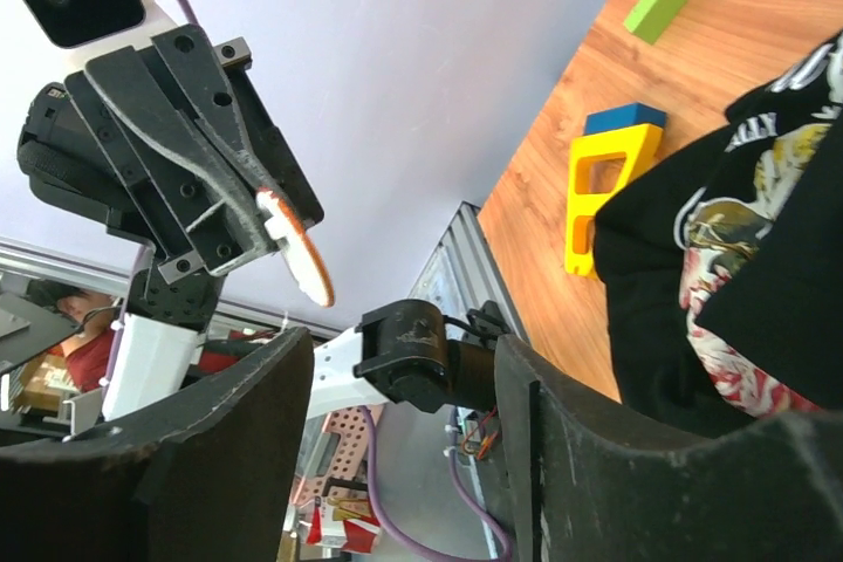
Operator: fingertips—the garment located at (804,196) distance?
A) 2 inches
B) 7 inches
C) 3 inches
D) 1 inch
Robot: B
